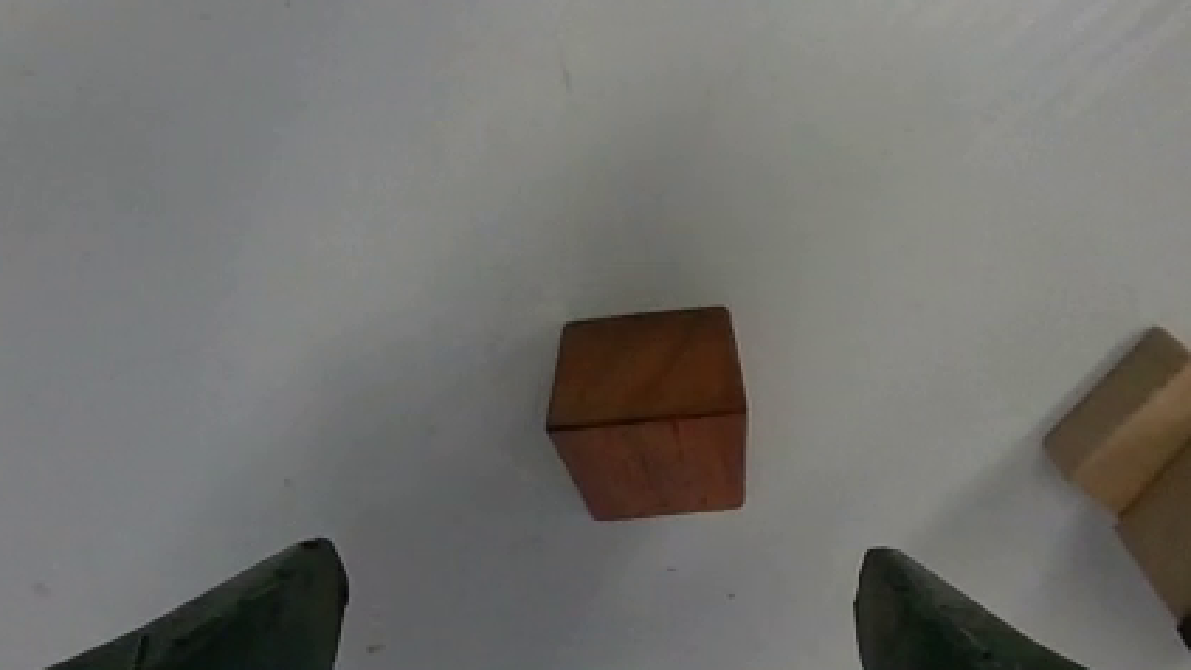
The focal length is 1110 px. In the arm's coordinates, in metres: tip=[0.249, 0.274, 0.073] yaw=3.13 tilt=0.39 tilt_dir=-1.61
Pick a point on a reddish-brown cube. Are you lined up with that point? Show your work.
Reddish-brown cube: at (646, 406)
Where the gripper would land: (599, 464)
Error right in the picture ≈ 0.007 m
Error up in the picture ≈ 0.012 m
Picture right, in the arm's axes = (cos(yaw), sin(yaw)) = (cos(3.13), sin(3.13)) = (-1.000, 0.012)
Picture up, in the arm's axes = (-sin(yaw), cos(yaw)) = (-0.012, -1.000)
Move = error right × picture right + error up × picture up = 0.007 × (-1.000, 0.012) + 0.012 × (-0.012, -1.000) = (-0.007, -0.012) m
Target = tip + move = (0.249, 0.274) + (-0.007, -0.012) = (0.242, 0.262) m
Length of the move = √((-0.007)² + (-0.012)²) = 0.014 m
Lined up (within 0.02 m)? 0.014 < 0.02, so yes
